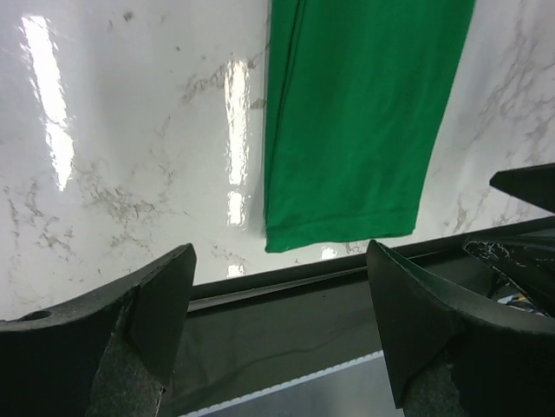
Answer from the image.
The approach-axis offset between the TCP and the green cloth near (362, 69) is 14 cm.
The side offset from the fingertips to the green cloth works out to 6 cm to the right.
